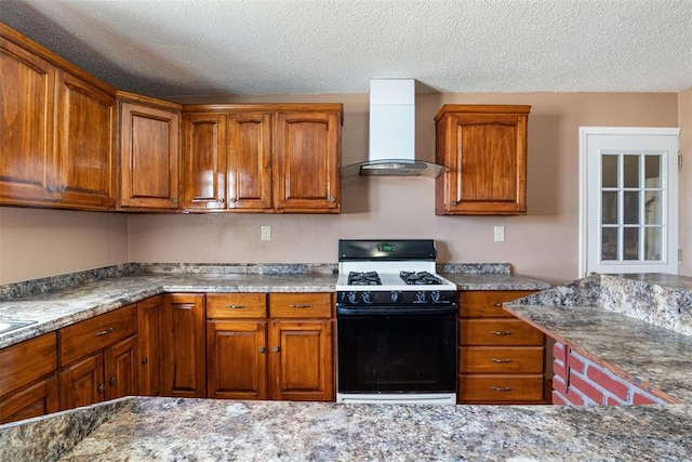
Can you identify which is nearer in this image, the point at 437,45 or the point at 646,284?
the point at 646,284

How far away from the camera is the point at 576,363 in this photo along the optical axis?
3.63 ft

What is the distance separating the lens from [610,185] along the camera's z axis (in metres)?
2.73

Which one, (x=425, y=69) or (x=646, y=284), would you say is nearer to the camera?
(x=646, y=284)

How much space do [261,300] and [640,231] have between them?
294 centimetres

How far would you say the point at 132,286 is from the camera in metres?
2.16

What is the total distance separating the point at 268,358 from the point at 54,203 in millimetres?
1423

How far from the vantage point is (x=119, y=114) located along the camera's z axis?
219 cm

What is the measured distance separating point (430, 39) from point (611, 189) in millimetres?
1940

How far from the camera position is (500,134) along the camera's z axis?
95.1 inches

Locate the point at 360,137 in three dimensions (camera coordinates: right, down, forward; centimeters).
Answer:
(12, -74, 275)

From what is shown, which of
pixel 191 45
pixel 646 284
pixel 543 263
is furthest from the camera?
pixel 543 263

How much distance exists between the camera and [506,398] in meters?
2.24

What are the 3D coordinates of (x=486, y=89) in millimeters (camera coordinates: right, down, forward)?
(1069, -1082, 2648)

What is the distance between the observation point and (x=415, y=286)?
2.16m

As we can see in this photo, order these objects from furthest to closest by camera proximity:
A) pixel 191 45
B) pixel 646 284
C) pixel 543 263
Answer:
1. pixel 543 263
2. pixel 191 45
3. pixel 646 284

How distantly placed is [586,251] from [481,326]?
4.01 ft

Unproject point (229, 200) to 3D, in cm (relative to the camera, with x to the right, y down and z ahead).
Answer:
(-82, -21, 244)

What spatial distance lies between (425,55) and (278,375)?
2186 mm

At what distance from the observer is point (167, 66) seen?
226 cm

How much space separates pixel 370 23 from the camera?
179 cm

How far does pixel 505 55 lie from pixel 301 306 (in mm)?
2006

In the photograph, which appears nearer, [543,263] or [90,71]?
[90,71]
